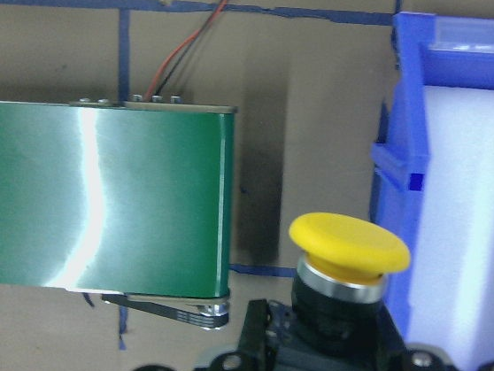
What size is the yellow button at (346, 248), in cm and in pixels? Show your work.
True span ≈ 4.3 cm
Opposite edges: (290, 233), (407, 266)
Span in pixels = √((407 − 290)² + (266 − 233)²) = 122 px
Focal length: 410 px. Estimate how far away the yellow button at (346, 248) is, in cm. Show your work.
Depth = focal length × true span / span in pixels = 410 × 4.3 / 122 = 14.5 cm
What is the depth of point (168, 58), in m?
0.367
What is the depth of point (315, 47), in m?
0.359
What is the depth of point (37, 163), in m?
0.318
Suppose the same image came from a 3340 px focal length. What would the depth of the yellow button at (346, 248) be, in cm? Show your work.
Depth = focal length × true span / span in pixels = 3340 × 4.3 / 122 = 117.7 cm
